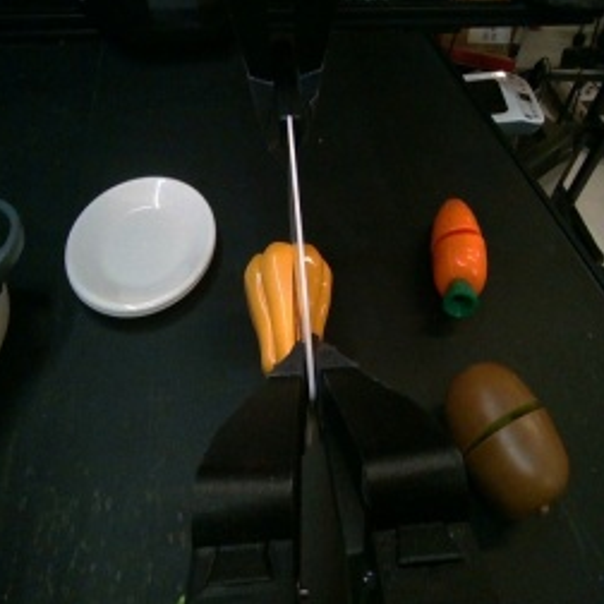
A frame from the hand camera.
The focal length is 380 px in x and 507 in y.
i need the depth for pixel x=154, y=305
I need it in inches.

Estimated at 10.0 in.

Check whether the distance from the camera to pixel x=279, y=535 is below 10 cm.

yes

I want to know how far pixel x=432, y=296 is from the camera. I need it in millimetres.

I'd say 289 mm.

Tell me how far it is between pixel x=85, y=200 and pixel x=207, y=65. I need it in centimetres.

My estimate is 19.1 cm.

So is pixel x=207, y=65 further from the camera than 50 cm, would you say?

no

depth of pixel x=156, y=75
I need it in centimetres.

Roughly 40.5 cm.

